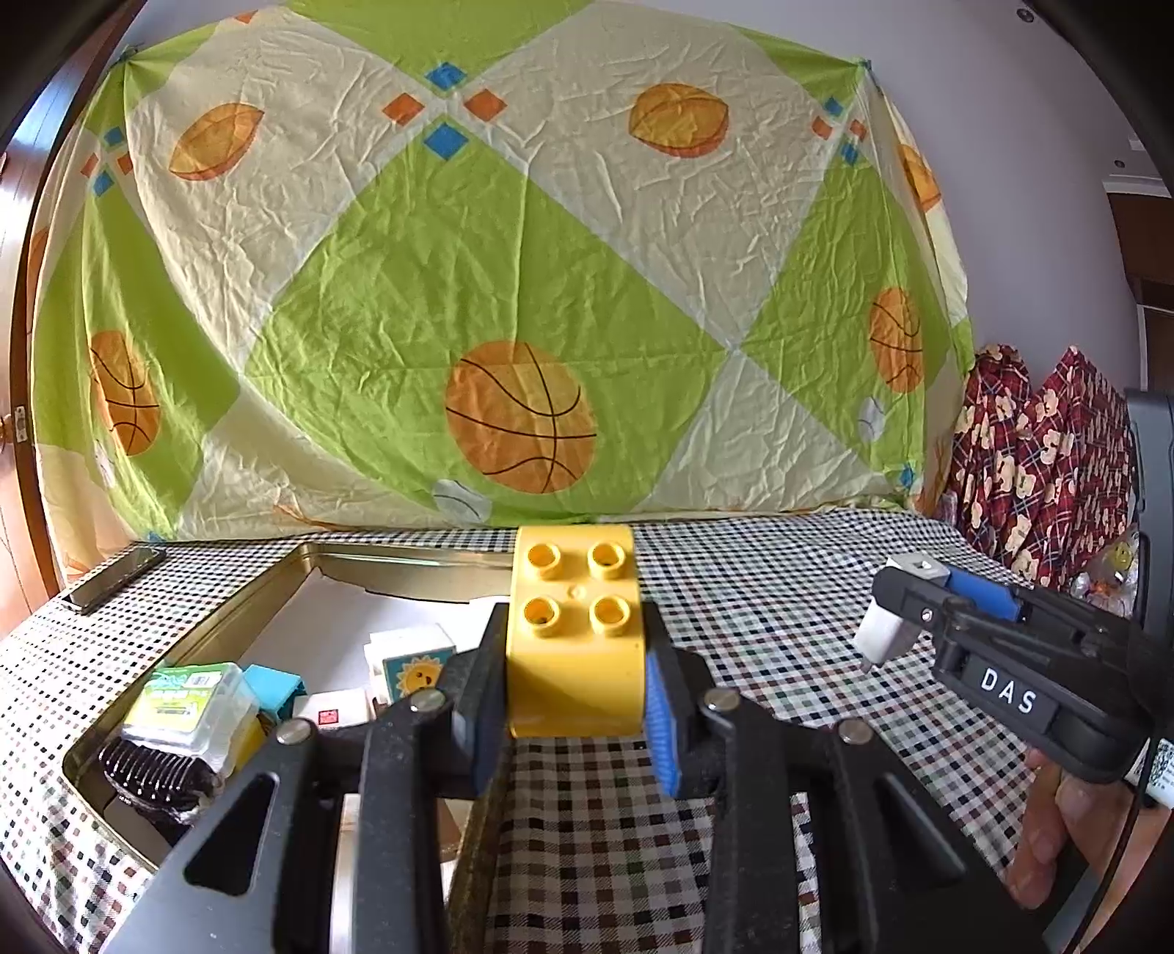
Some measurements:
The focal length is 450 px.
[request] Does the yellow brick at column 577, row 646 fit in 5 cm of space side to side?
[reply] yes
